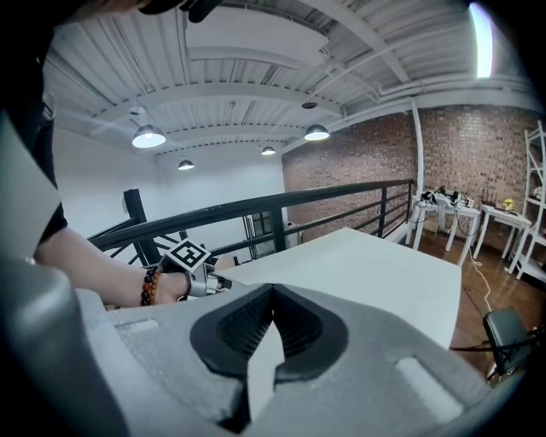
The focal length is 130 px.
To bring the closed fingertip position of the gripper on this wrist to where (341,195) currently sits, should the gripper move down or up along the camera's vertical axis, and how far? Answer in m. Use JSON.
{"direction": "up", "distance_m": 0.246}

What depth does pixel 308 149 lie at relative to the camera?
4473mm

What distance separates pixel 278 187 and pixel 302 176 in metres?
1.539

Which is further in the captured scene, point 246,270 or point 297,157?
point 297,157

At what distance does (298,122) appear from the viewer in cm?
375.7

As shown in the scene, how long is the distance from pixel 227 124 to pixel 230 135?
0.361m

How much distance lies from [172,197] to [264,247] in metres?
5.244

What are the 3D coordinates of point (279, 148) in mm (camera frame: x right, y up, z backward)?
(238, 3559, -5919)

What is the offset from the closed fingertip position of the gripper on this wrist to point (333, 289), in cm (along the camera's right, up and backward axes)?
(17.8, -15.0, -22.6)

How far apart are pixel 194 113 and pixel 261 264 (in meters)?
3.750

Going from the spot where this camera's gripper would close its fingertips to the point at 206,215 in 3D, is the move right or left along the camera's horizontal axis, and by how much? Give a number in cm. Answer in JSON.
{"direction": "left", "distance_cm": 30.7}

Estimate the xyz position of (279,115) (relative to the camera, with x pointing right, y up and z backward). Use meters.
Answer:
(0.141, 3.105, -3.198)

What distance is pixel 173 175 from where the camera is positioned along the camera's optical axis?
4.359m

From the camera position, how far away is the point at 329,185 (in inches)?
157.31

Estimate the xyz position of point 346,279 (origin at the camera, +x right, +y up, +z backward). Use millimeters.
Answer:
(229, -187, -357)

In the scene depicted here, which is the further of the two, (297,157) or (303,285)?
(297,157)

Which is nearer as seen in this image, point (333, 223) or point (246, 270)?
point (246, 270)

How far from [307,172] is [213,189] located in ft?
13.070

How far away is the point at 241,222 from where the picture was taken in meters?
5.906

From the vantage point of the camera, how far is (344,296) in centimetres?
30.0

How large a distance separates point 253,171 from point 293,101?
385.2 centimetres

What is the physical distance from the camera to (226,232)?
18.557ft

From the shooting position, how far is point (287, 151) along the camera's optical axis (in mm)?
5722

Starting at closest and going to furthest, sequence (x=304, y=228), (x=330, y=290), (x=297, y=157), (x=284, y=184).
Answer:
(x=330, y=290) → (x=304, y=228) → (x=297, y=157) → (x=284, y=184)

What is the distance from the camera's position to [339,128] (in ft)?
9.790

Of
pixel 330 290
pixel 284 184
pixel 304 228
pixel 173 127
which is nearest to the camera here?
pixel 330 290

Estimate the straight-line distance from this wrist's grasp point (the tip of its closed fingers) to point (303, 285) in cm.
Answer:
31.8
